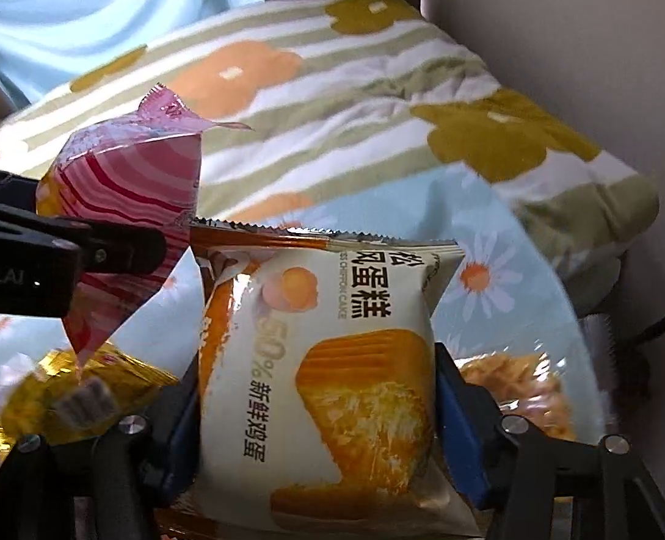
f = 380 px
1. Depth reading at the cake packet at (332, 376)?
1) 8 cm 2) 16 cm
1) 8 cm
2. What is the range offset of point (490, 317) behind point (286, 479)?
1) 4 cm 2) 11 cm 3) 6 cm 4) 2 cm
2) 11 cm
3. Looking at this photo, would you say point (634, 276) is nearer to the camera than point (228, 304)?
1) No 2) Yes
1) No
